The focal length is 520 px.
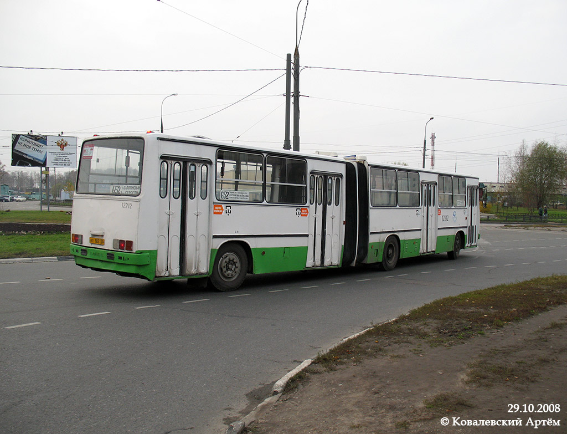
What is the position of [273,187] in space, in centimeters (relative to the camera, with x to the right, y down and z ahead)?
(-23, -69, 1210)

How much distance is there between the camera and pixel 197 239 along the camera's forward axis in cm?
1043

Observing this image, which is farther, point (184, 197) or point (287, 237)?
point (287, 237)

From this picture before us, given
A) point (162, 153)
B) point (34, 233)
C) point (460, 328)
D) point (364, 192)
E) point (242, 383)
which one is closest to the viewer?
point (242, 383)

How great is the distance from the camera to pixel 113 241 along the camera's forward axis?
32.0 feet

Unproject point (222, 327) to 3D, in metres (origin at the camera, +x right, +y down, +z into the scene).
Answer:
(-0.92, 1.66, 7.82)

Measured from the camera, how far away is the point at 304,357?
652cm

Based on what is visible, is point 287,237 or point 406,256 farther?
point 406,256

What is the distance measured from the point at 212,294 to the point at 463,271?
8.73 metres

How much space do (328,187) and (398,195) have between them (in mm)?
3517

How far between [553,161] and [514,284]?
6698 centimetres

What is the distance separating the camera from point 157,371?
5.68 meters

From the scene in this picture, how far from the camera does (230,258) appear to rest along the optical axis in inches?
439

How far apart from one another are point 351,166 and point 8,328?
385 inches

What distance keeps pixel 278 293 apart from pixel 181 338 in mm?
4327

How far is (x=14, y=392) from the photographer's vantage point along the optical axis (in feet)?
16.2

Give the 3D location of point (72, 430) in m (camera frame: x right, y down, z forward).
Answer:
(-1.70, 1.72, 4.21)

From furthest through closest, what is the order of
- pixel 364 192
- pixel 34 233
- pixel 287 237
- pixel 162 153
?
pixel 34 233, pixel 364 192, pixel 287 237, pixel 162 153

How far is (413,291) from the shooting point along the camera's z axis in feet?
39.2

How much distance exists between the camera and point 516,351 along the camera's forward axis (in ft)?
20.0

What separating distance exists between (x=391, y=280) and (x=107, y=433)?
35.0 feet

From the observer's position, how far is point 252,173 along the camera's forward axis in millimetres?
11539

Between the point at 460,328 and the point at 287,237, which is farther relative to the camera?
the point at 287,237
